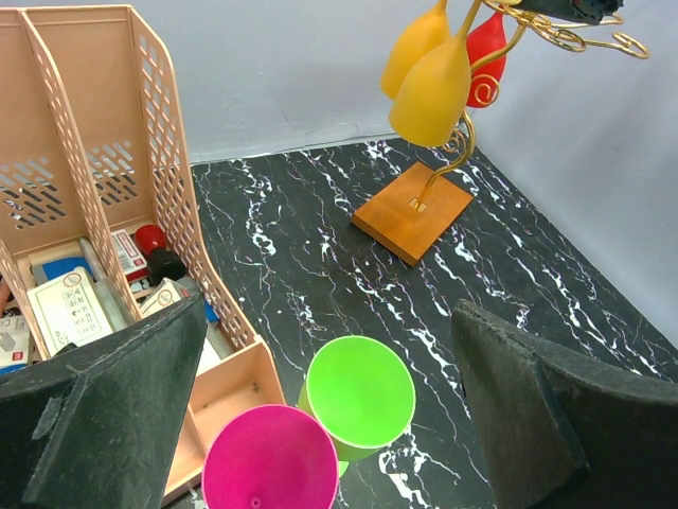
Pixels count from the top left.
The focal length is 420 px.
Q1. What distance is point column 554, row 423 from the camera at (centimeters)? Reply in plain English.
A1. About 7.8 cm.

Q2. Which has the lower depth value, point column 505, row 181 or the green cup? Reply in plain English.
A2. The green cup is nearer the lens.

